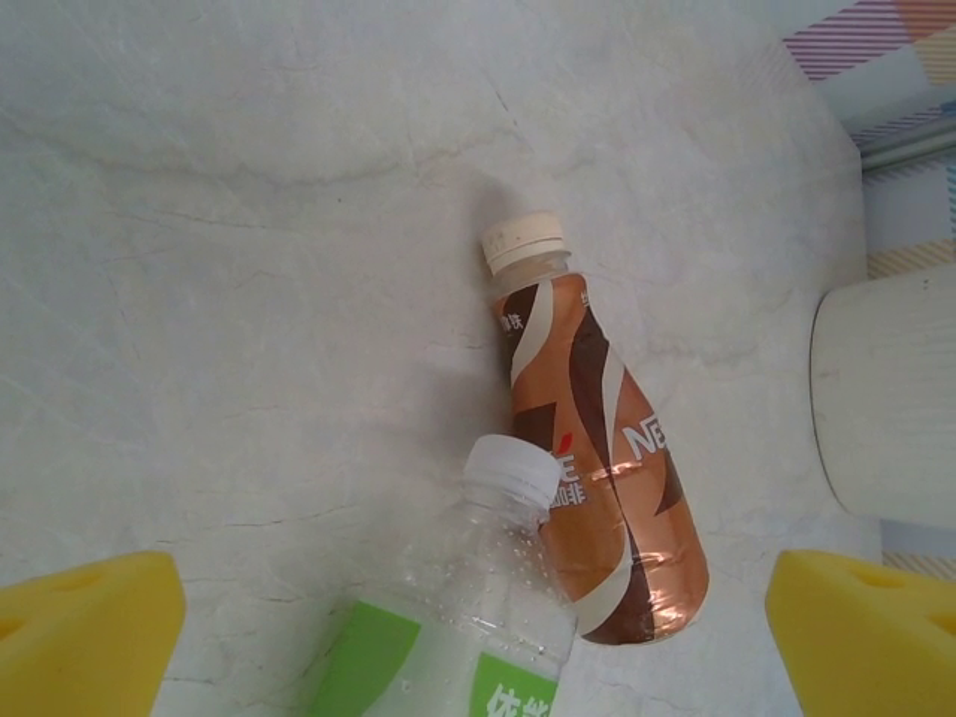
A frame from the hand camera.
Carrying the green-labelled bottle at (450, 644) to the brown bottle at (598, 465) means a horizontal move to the right in the frame.
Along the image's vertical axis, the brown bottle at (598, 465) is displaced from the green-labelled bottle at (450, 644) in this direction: up.
